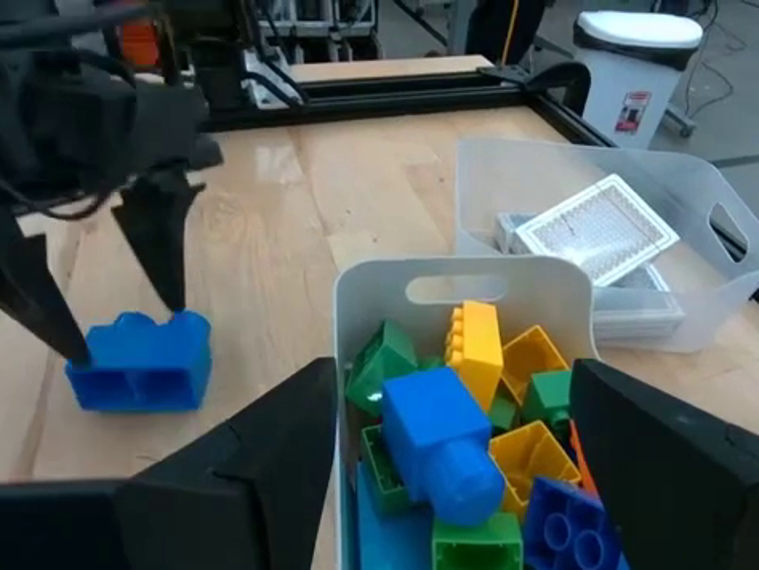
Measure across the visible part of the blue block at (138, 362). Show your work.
Actual size ≈ 5.5 cm
Opposite edges: (137, 312), (139, 410)
Apparent size = √((139 − 137)² + (410 − 312)²) = 98 px
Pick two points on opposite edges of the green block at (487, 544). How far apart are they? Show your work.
Actual size ≈ 3.0 cm
Opposite edges: (433, 544), (522, 544)
Apparent size = 522 − 433 = 89 px
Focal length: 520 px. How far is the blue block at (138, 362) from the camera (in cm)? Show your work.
Distance from the camera = focal length × actual size / apparent size = 520 × 5.5 / 98 = 29.2 cm
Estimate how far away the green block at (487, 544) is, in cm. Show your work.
Distance from the camera = focal length × actual size / apparent size = 520 × 3.0 / 89 = 17.5 cm
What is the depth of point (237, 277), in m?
0.377
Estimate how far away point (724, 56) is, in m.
3.623
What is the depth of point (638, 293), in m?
0.311
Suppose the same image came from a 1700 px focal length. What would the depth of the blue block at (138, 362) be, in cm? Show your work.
Distance from the camera = focal length × actual size / apparent size = 1700 × 5.5 / 98 = 95.4 cm
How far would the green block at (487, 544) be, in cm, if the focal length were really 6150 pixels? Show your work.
Distance from the camera = focal length × actual size / apparent size = 6150 × 3.0 / 89 = 207.3 cm
